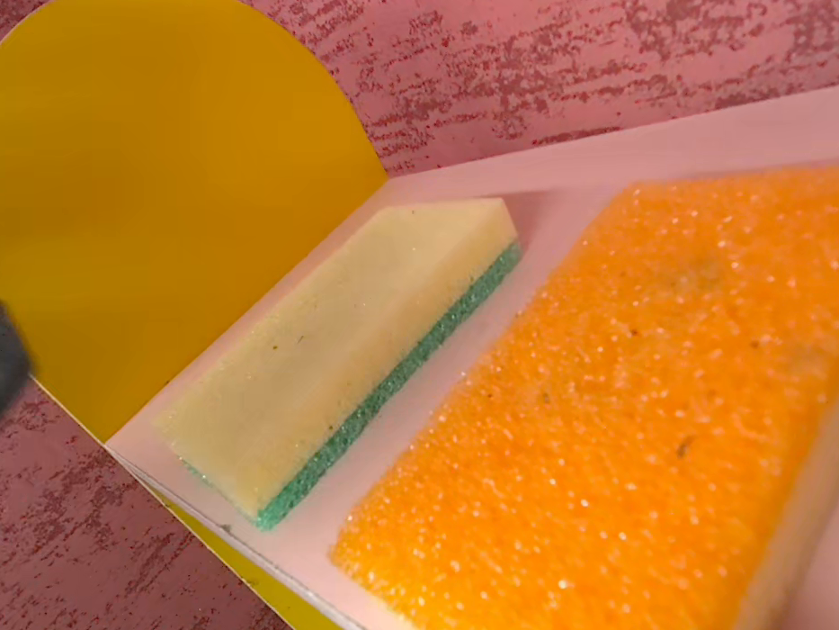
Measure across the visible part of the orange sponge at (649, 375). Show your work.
Actual size ≈ 7.5 cm
Opposite edges: (541, 289), (824, 513)
Size in pixels = √((824 - 541)² + (513 - 289)²) = 361 px
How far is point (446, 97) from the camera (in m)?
0.39
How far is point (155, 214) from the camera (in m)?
0.27
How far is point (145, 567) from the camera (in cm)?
58.8
